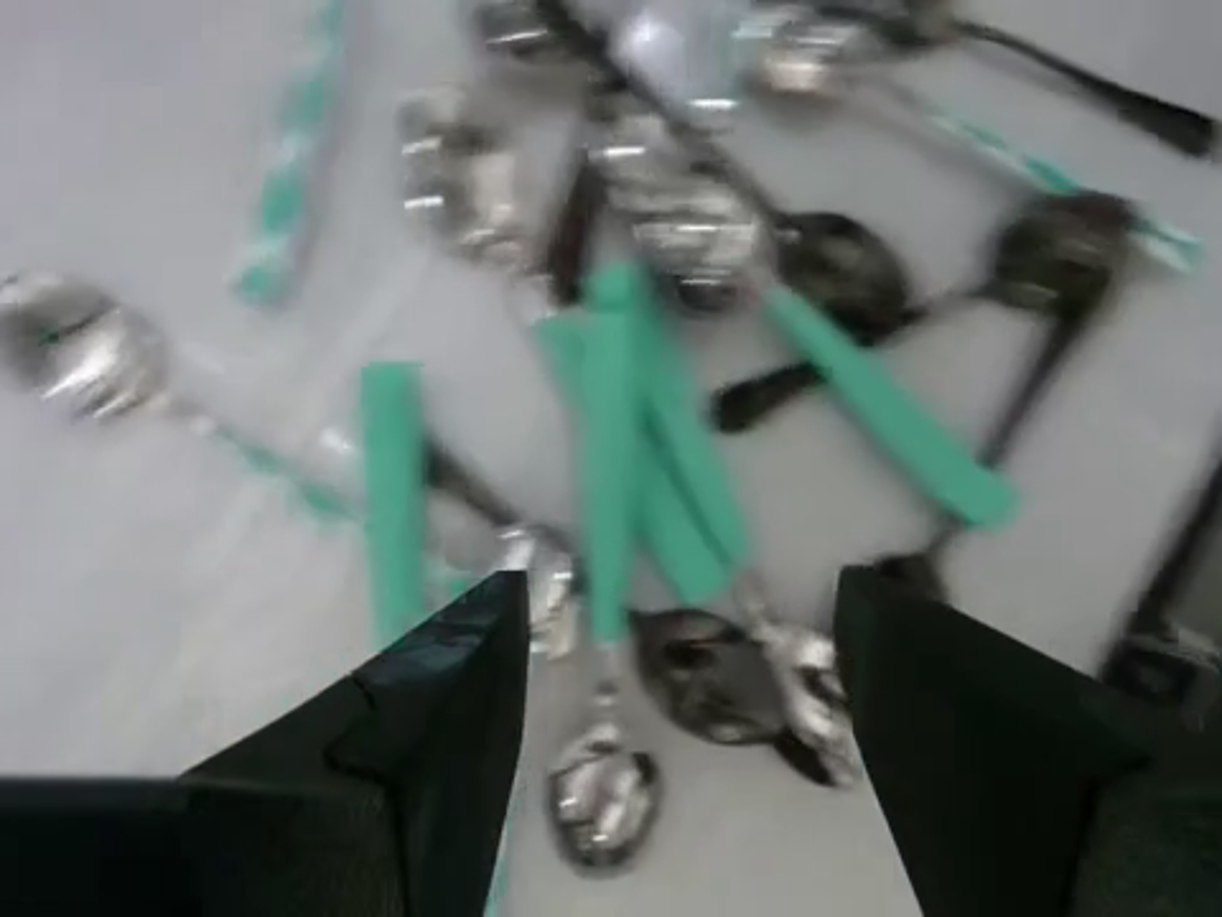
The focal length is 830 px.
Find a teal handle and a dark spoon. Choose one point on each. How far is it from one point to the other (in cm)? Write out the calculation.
Teal handle: at (912, 436), depth ≈ 28.7 cm
Dark spoon: at (1065, 243), depth ≈ 29.7 cm
Difference in the image plane ≈ 9.3 cm
Depth difference = 29.7 − 28.7 = 1.0 cm
Distance = √(difference in the image plane² + depth difference²) = √(9.3² + 1.0²) = 9.4 cm
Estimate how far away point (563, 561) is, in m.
0.272
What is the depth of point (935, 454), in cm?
28.7
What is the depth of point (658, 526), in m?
0.279
